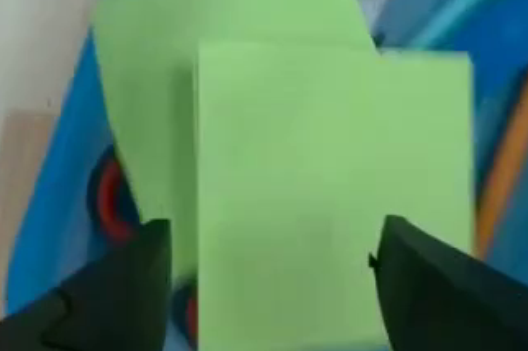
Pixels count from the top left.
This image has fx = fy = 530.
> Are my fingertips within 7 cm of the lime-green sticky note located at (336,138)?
Yes.
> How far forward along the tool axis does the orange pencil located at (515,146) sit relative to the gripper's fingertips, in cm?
Estimated 5.9 cm.
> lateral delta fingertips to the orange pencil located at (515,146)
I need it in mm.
80 mm right, roughly.
